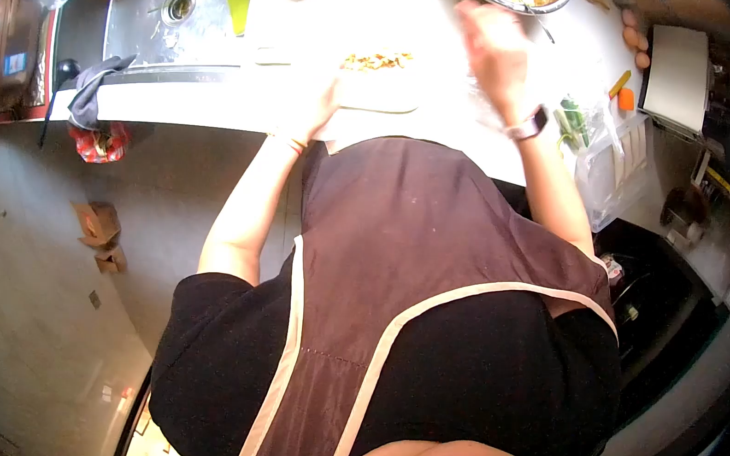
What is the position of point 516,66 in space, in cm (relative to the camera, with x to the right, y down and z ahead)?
(17.0, -17.1, 24.1)

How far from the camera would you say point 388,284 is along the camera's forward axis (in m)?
0.21

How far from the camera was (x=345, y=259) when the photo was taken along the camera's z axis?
22.1 cm

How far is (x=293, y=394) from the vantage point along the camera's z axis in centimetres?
14.8

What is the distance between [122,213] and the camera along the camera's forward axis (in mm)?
1203

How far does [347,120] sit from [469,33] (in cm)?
27.5

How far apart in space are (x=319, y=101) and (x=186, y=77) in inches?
11.08

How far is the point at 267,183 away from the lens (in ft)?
1.15

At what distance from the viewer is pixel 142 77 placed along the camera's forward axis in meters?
0.36

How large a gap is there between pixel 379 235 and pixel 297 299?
8.6 cm

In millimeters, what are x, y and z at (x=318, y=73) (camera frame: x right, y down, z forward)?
(-62, -211, 344)

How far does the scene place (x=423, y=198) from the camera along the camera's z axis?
284 mm

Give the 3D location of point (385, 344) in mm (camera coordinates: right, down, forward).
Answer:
(14, 77, 177)

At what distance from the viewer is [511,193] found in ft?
1.69

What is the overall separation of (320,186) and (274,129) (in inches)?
4.00

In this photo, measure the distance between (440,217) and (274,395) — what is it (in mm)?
207

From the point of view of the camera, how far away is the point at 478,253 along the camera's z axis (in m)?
0.23
